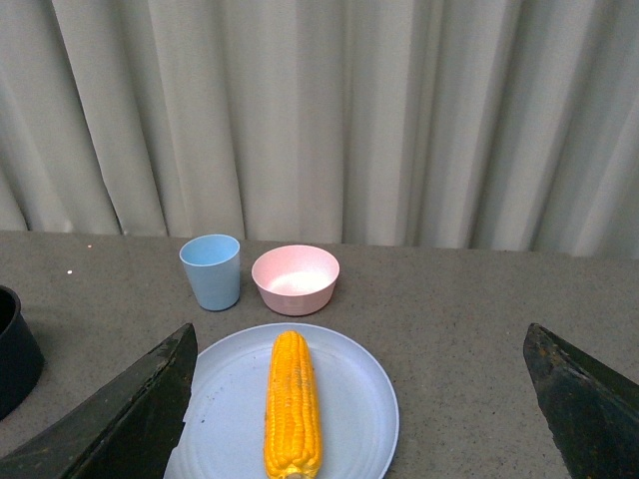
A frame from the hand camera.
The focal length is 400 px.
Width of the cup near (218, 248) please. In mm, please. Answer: Close to 67 mm.
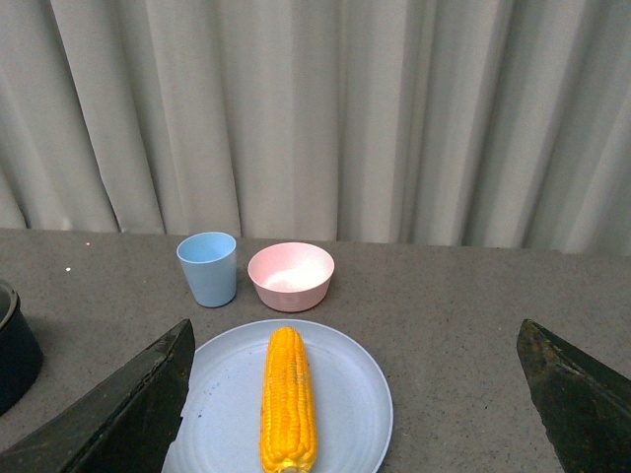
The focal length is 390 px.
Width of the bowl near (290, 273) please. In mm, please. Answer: Close to 114 mm.
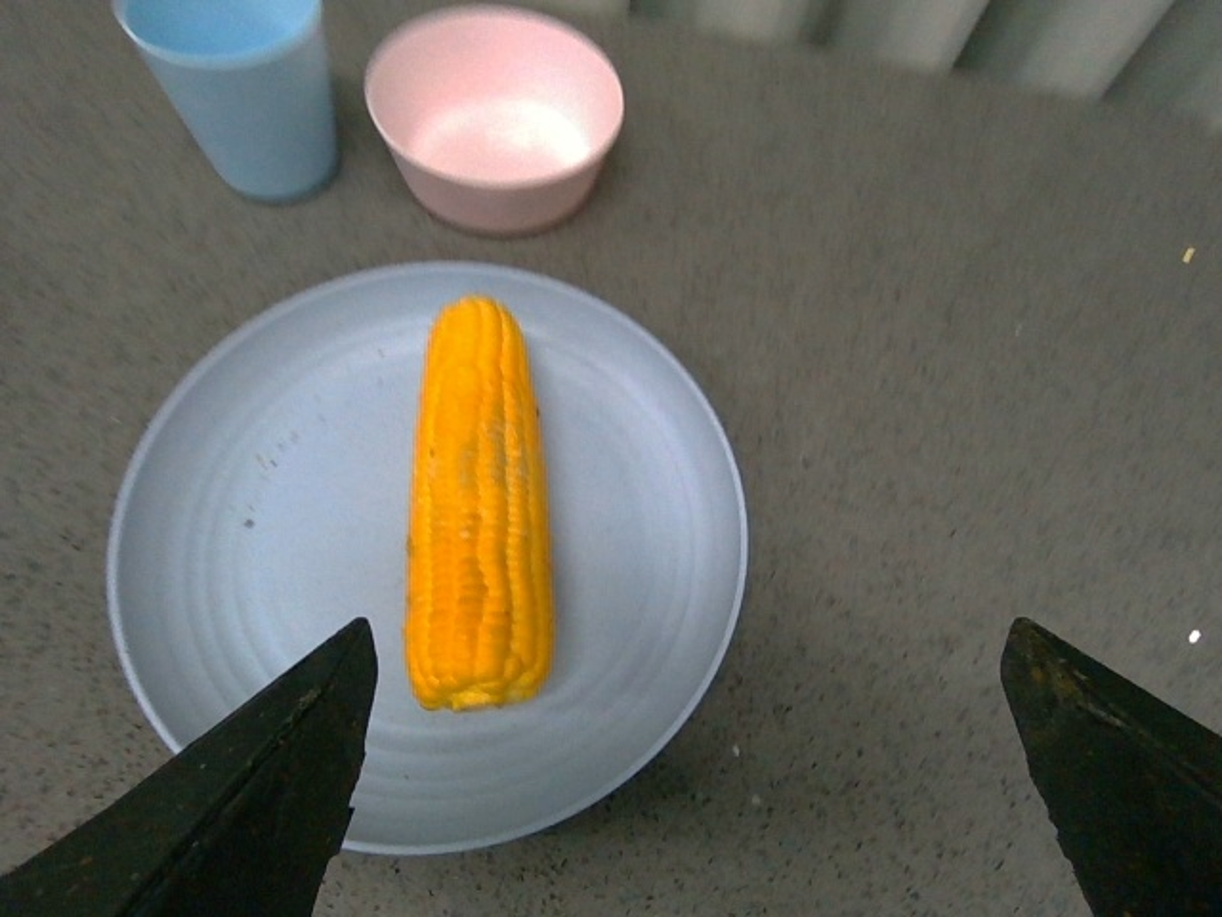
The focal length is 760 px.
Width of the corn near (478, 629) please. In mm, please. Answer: Close to 47 mm.
